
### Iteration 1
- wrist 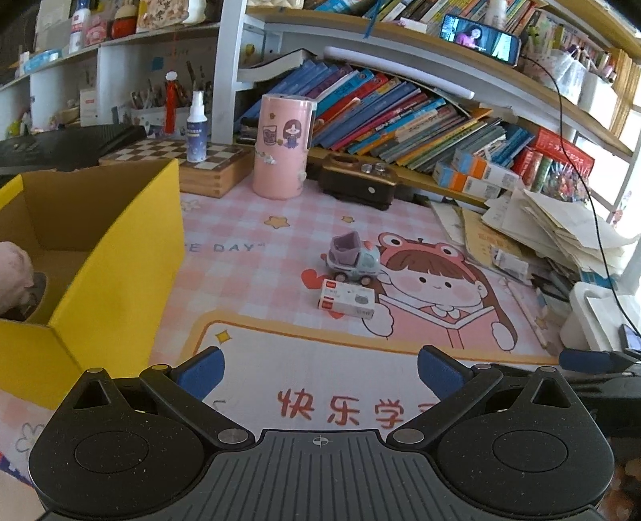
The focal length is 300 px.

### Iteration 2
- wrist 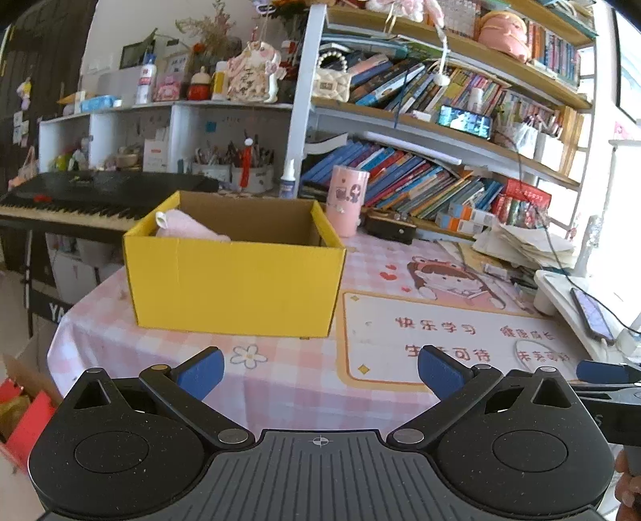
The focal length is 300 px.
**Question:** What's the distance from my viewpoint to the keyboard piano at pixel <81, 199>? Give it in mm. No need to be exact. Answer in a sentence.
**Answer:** The picture puts the keyboard piano at pixel <81, 199> at a depth of 630 millimetres.

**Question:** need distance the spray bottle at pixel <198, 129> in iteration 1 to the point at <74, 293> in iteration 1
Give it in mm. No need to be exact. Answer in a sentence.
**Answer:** Going straight from the spray bottle at pixel <198, 129> in iteration 1 to the point at <74, 293> in iteration 1 covers 376 millimetres.

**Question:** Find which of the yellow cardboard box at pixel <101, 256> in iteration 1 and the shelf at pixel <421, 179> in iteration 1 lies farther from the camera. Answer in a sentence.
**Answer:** Of the yellow cardboard box at pixel <101, 256> in iteration 1 and the shelf at pixel <421, 179> in iteration 1, the more distant from the viewpoint is the shelf.

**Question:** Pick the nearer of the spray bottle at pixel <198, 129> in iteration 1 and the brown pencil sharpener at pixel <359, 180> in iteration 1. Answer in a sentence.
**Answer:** Looking at the spray bottle at pixel <198, 129> in iteration 1 and the brown pencil sharpener at pixel <359, 180> in iteration 1, what sits nearer the lens is the spray bottle.

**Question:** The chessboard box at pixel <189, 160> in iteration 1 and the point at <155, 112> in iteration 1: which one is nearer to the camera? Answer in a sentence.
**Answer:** Depth-wise, of the chessboard box at pixel <189, 160> in iteration 1 and the point at <155, 112> in iteration 1, the nearer is the chessboard box at pixel <189, 160> in iteration 1.

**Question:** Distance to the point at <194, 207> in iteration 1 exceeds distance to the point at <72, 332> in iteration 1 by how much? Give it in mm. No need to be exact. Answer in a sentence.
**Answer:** The depth gap between the point at <72, 332> in iteration 1 and the farther point at <194, 207> in iteration 1 is 305 millimetres.

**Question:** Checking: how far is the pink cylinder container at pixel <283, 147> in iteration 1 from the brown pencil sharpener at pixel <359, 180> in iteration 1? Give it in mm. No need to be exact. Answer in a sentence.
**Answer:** The estimated distance from the brown pencil sharpener at pixel <359, 180> in iteration 1 to the pink cylinder container at pixel <283, 147> in iteration 1 is 140 millimetres.

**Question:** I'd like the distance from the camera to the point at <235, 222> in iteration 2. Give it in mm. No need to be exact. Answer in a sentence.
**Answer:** The z-distance from the camera to the point at <235, 222> in iteration 2 is 483 millimetres.

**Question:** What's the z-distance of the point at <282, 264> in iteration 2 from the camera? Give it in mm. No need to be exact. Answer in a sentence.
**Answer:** Relative to the camera, the point at <282, 264> in iteration 2 sits at a depth of 304 millimetres.

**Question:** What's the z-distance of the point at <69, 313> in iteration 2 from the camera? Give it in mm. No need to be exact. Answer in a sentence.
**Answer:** The z-distance from the camera to the point at <69, 313> in iteration 2 is 293 millimetres.

